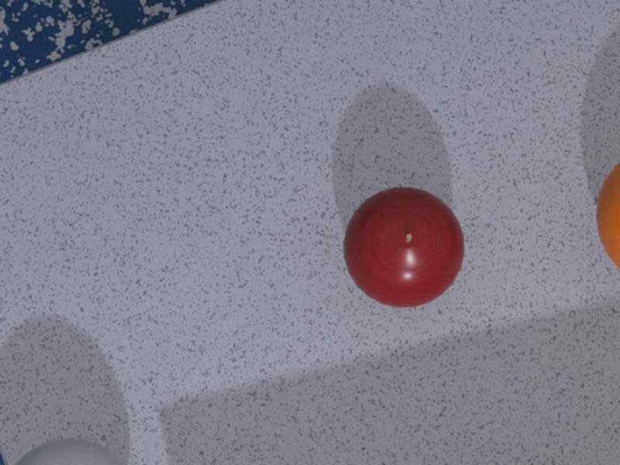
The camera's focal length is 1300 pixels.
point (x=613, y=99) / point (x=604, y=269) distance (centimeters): 9.3
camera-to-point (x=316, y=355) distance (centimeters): 67.9
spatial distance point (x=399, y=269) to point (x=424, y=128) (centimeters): 10.0
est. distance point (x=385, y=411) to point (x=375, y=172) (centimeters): 12.7
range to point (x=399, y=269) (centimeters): 63.1
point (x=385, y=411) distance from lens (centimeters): 67.5
